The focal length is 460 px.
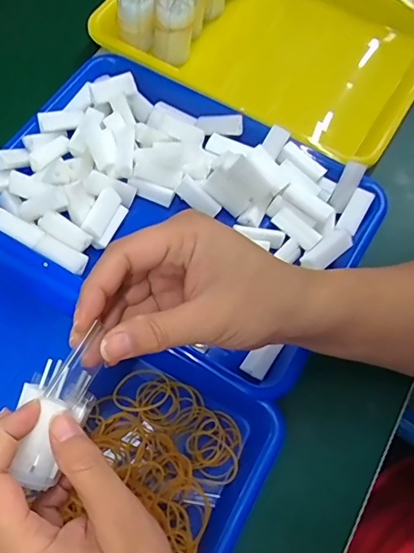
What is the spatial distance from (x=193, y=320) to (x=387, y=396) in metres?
0.22

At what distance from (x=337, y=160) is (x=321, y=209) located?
0.06 meters

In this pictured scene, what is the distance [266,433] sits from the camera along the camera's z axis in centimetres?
36.2

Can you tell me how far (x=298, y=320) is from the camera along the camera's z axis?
0.989ft

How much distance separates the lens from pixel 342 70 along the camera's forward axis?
0.70 metres

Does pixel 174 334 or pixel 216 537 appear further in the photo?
pixel 216 537

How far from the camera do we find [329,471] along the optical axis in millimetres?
385

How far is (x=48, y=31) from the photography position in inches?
34.72

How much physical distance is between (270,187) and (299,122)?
0.39 meters

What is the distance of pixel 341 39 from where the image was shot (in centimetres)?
65.8

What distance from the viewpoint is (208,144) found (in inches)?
18.99

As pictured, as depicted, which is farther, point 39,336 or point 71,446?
point 39,336

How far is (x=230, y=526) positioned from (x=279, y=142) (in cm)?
33.9

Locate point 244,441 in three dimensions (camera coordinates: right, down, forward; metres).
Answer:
(0.029, 0.133, 0.369)

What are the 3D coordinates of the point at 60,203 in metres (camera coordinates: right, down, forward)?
(-0.130, -0.063, 0.404)

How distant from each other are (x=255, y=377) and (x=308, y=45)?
494 mm

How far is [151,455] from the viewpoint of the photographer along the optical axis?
13.22 inches

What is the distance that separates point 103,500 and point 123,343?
86mm

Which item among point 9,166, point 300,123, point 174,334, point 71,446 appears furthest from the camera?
point 300,123

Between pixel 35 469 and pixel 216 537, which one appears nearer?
pixel 35 469

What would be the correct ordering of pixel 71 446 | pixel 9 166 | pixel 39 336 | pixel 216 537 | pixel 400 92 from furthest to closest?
pixel 400 92, pixel 9 166, pixel 39 336, pixel 216 537, pixel 71 446

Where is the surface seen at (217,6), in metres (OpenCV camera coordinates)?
(0.006, -0.299, 0.578)

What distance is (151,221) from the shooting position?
0.47 meters
